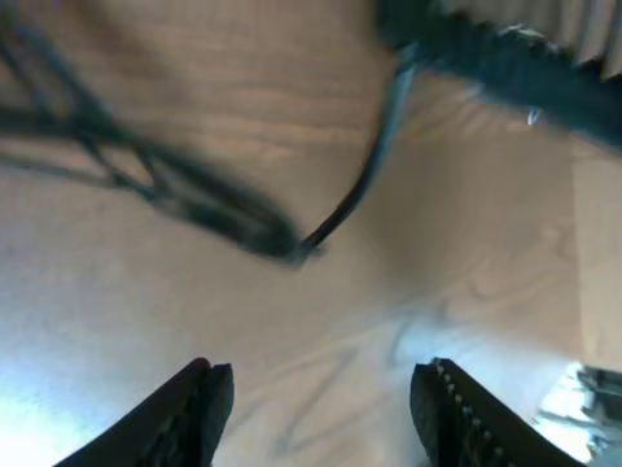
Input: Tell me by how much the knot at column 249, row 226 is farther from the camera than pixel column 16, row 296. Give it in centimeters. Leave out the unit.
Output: 9.2
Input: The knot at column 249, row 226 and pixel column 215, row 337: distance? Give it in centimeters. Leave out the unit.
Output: 8.2
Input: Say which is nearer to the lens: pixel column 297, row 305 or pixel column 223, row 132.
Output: pixel column 223, row 132
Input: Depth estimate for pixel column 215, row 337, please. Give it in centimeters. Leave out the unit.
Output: 29.4
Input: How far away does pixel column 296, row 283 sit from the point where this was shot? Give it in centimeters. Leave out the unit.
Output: 34.1
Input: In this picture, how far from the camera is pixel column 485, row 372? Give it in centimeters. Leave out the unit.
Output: 55.3
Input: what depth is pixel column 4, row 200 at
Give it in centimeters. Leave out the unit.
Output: 21.6
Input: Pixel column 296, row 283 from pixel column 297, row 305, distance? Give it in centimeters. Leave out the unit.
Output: 1.8
